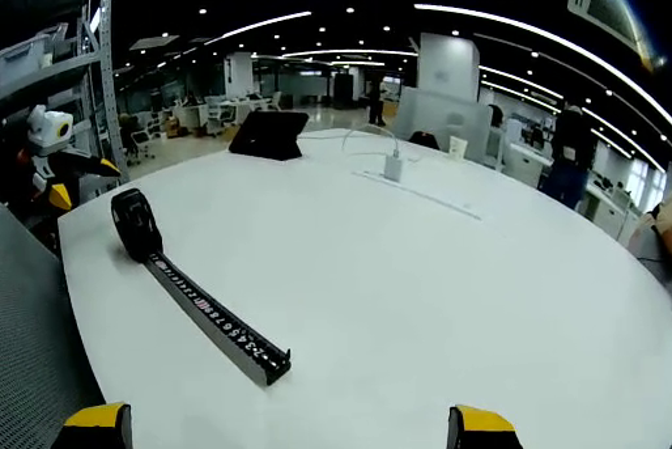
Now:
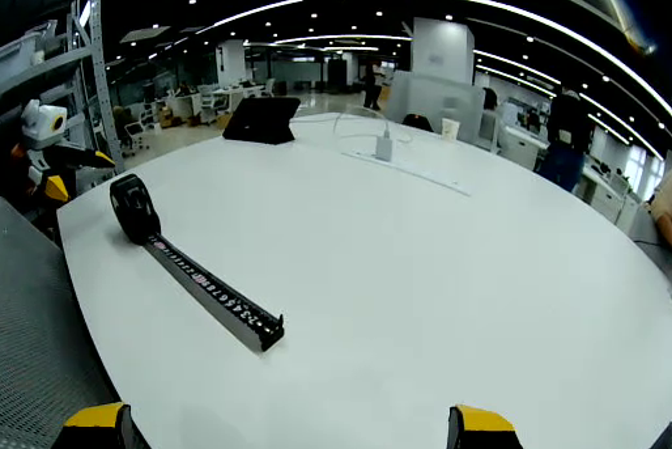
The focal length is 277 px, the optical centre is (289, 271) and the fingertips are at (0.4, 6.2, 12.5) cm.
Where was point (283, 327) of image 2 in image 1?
[290, 361]
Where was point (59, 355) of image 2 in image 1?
[53, 378]
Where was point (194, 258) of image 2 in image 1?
[196, 281]
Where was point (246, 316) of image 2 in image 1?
[251, 347]
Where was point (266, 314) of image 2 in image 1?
[272, 347]
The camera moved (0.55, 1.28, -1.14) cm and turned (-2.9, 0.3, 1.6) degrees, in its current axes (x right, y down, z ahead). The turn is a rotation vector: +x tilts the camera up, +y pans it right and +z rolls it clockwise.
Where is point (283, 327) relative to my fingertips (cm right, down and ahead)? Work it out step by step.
Match in image 1: (290, 361)
Lens distortion: too large to triangulate
Estimated depth ≈ 22.1 cm
Right of the camera = (x − centre x) × depth / focal length = (283 − 289) × 22.1 / 277 = -0.5 cm
Down from the camera = (y − centre y) × depth / focal length = (327 − 271) × 22.1 / 277 = 4.5 cm
Offset = (right, down, depth) − fingertips = (-0.5, 4.5, 22.1) − (0.4, 6.2, 12.5) = (-0.9, -1.7, 9.6) cm
Between the fingers? no
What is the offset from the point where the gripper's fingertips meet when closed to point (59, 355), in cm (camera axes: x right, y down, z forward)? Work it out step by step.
Match in image 1: (53, 378)
Lens distortion: too large to triangulate
Estimated depth ≈ 18.6 cm
Right of the camera ≈ -21.8 cm
Down from the camera ≈ 7.9 cm
Offset = (right, down, depth) − fingertips = (-21.8, 7.9, 18.6) − (0.4, 6.2, 12.5) = (-22.2, 1.7, 6.1) cm
Between the fingers? no
